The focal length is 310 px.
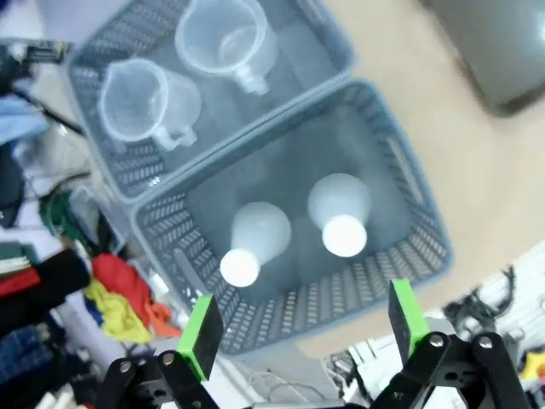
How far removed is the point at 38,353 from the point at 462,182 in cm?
132.0

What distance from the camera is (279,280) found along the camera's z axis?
0.453m

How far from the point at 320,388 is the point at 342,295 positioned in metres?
1.427

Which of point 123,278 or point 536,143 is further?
point 123,278

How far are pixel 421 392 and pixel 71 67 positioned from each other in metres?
0.454

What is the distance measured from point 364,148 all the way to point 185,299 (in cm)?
29.8

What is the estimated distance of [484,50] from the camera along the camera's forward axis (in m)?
0.328

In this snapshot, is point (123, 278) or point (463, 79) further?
point (123, 278)

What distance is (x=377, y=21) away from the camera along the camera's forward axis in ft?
1.158

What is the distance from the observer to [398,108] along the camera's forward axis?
378 millimetres

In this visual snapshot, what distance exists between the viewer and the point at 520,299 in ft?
1.746

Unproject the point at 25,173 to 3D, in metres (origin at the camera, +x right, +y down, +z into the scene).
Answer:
(-1.658, -0.240, 1.574)

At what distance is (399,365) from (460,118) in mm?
521

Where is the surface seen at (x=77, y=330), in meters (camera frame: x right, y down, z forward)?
(-1.444, 0.881, 1.811)

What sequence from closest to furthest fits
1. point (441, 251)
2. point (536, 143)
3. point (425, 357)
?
point (425, 357) < point (441, 251) < point (536, 143)

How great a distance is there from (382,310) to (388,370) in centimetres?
26.8

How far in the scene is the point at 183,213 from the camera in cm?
43.4

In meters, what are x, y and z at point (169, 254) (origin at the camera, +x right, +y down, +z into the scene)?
(-0.131, 0.056, 0.366)

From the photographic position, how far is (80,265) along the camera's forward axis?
123.1 centimetres

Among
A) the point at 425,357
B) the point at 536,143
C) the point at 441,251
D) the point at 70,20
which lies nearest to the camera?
the point at 425,357

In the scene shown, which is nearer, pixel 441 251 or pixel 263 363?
pixel 441 251

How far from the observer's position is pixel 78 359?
70.03 inches

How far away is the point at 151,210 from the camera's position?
1.193ft
